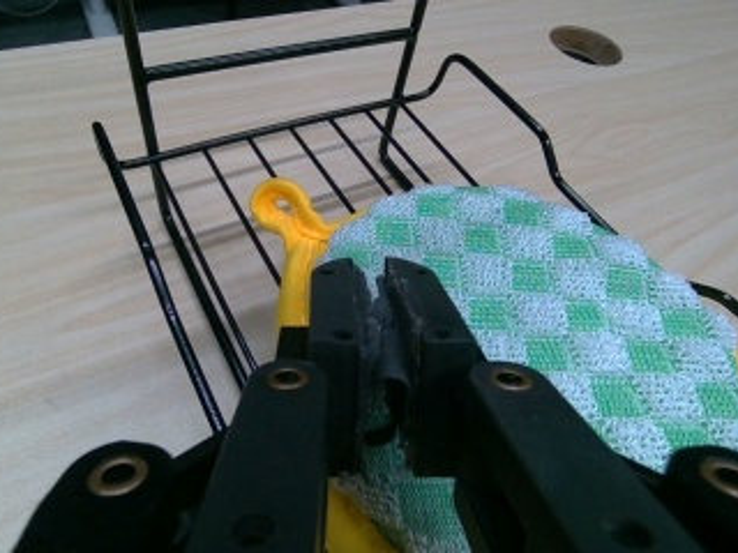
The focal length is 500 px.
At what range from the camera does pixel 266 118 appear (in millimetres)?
248

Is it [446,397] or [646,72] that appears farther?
[646,72]

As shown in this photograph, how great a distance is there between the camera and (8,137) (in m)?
0.210

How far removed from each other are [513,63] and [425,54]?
0.057m

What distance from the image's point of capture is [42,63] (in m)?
0.243

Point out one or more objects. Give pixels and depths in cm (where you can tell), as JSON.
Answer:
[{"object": "black wire rack", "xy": [148, 250]}, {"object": "green-and-white checked cloth", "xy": [552, 300], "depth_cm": 12.1}]

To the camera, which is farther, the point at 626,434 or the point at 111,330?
the point at 111,330

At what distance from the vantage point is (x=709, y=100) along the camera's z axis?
336mm

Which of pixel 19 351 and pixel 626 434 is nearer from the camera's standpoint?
pixel 626 434

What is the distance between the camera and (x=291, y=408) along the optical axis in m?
0.062

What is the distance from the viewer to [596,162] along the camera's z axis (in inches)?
10.85

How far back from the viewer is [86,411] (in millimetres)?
150

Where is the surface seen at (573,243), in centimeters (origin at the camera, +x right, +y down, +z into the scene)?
(4.8, -0.8, 12.4)

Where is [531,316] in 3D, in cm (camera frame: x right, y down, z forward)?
(3.4, 0.8, 10.8)

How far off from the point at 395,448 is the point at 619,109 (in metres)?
0.296

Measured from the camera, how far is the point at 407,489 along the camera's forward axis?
85 mm

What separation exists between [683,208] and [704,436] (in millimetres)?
206

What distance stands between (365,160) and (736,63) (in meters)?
0.310
